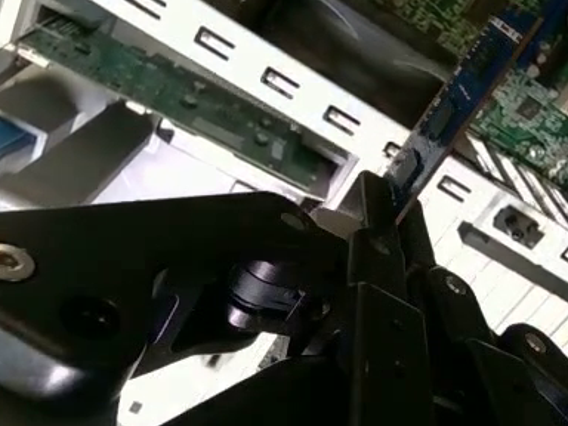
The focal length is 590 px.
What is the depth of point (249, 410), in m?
0.074
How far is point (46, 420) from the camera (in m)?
0.067
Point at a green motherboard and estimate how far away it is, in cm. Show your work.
Position in the image: (172, 92)
Opposite edges: (40, 25), (330, 173)
Size in the image = √((330 − 40)² + (173 − 25)²) = 326 px
Actual size ≈ 15.8 cm
Depth = focal length × actual size / size in the image = 590 × 15.8 / 326 = 28.6 cm
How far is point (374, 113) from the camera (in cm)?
18.3
